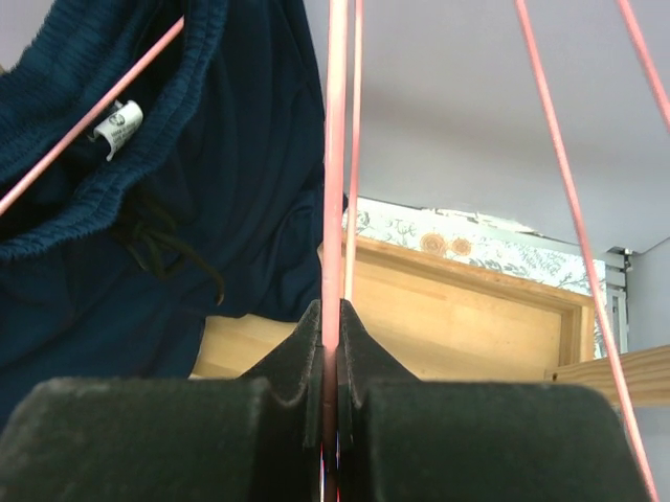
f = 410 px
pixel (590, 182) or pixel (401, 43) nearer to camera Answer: Pixel (401, 43).
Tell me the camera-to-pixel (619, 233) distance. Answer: 58.7 cm.
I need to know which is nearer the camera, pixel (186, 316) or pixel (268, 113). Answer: Pixel (268, 113).
